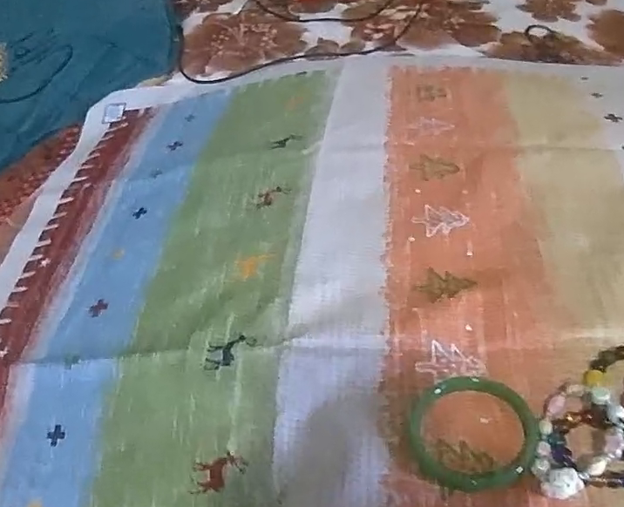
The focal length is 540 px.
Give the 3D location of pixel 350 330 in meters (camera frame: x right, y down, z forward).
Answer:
(0.025, 0.050, 0.343)

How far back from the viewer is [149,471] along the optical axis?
296 mm

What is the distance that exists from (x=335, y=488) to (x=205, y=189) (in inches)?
12.39

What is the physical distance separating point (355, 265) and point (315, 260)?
0.03 meters

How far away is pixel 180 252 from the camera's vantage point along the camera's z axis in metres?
0.44

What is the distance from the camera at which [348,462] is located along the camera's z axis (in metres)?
0.28

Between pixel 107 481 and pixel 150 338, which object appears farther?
pixel 150 338

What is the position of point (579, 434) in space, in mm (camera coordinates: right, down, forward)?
(149, 99, 261)

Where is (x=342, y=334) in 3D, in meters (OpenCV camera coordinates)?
(0.020, 0.052, 0.341)

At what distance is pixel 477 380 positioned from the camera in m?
0.30

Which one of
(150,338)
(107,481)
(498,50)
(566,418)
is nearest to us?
(566,418)

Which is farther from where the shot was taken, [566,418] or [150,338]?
[150,338]

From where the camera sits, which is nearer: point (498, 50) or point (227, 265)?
point (227, 265)

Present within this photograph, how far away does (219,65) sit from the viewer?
28.03 inches

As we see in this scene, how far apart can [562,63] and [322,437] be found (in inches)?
22.12

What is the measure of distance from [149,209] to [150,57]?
13.81 inches

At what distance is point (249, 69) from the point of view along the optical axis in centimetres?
68.3

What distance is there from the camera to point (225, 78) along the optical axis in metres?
0.68

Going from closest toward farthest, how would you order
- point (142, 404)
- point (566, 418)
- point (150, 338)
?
point (566, 418)
point (142, 404)
point (150, 338)

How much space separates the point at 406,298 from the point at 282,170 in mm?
193

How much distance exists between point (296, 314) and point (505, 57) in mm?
464

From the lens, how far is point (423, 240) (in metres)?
0.39

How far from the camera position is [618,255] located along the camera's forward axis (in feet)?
1.15
